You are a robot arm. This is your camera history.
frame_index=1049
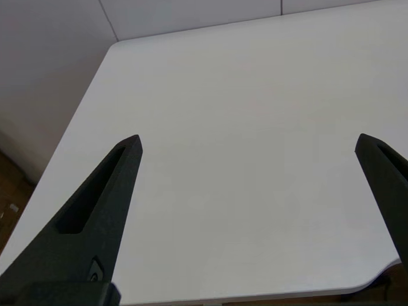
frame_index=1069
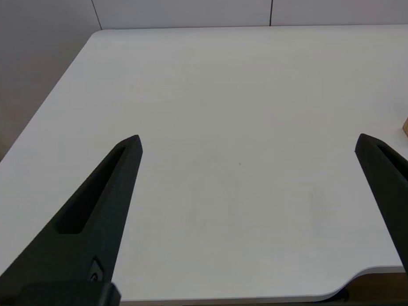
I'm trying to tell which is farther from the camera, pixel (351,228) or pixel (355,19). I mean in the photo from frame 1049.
pixel (355,19)

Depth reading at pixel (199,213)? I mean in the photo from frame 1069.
32.6 cm

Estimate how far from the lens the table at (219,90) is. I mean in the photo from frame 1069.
49.2 cm

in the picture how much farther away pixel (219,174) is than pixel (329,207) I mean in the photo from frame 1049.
6.6 cm

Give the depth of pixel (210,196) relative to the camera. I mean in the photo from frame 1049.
35.1 cm

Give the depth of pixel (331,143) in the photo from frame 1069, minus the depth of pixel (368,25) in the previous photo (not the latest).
-15.8 cm

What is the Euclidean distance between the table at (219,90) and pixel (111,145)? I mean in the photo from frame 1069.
19.9 cm

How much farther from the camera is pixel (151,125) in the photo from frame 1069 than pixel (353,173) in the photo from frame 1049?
11.3 cm

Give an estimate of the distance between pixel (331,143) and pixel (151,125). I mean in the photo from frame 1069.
26.6 cm

